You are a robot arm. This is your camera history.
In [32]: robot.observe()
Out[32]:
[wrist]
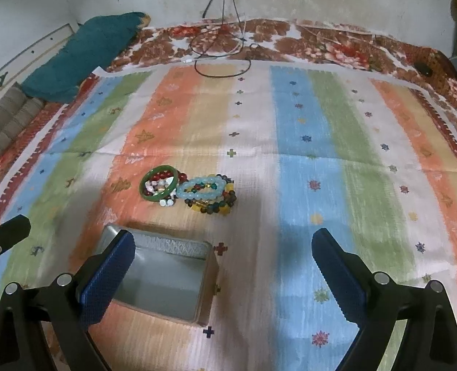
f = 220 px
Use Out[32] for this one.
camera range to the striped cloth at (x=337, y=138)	41 cm.
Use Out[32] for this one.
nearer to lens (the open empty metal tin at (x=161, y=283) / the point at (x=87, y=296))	The point at (x=87, y=296).
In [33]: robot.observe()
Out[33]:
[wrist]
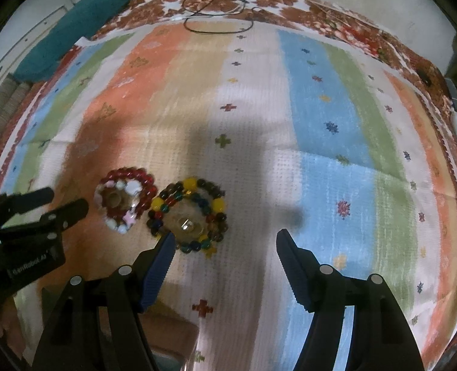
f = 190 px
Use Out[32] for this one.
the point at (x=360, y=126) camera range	43 cm.
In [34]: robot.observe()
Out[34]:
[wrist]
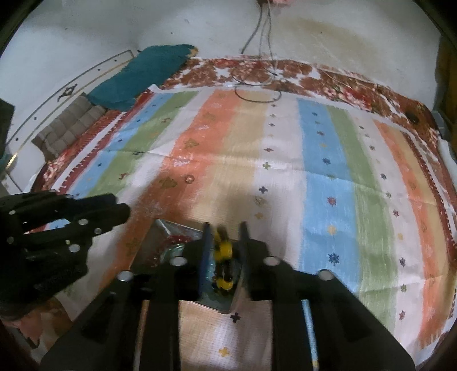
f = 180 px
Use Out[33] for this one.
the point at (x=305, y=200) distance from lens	18 cm.
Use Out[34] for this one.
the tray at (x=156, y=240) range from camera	24 cm.
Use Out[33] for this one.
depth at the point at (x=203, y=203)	18 cm.
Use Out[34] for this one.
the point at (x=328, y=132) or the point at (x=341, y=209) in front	The point at (x=341, y=209).
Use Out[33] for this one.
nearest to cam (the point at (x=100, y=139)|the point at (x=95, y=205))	The point at (x=95, y=205).
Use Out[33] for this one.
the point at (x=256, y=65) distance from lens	26 cm.
